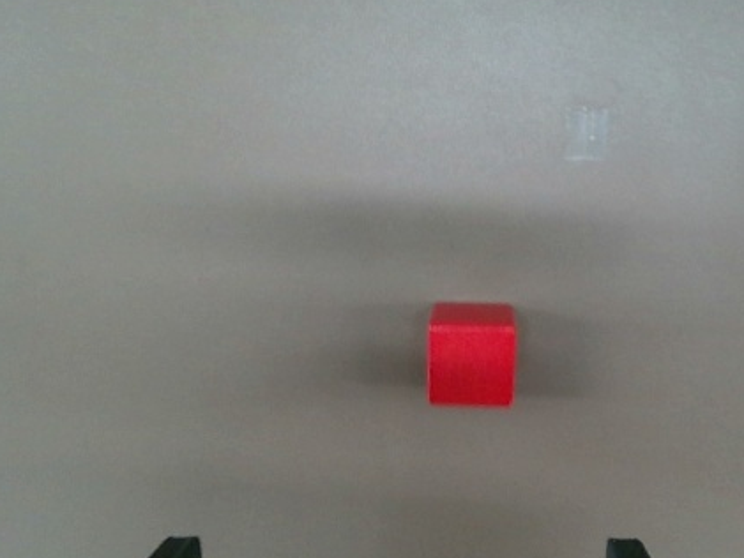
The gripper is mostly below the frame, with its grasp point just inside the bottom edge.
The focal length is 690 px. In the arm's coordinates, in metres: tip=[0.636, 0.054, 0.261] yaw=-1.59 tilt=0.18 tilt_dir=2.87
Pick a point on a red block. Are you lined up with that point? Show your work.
Red block: at (472, 336)
Where the gripper would land: (451, 284)
Error right in the image ≈ 0.013 m
Error up in the image ≈ -0.018 m
Image right, in the arm's axes = (cos(yaw), sin(yaw)) = (cos(-1.59), sin(-1.59)) = (-0.019, -1.000)
Image up, in the arm's axes = (-sin(yaw), cos(yaw)) = (1.000, -0.019)
Move = error right · image right + error up · image up = 0.013 · (-0.019, -1.000) + (-0.018) · (1.000, -0.019) = (-0.018, -0.013) m
Goal = tip + move = (0.636, 0.054) + (-0.018, -0.013) = (0.618, 0.041) m
Distance to move = √((-0.018)² + (-0.013)²) = 0.022 m
Lined up (within 0.02 m)? 0.022 ≥ 0.02, so no
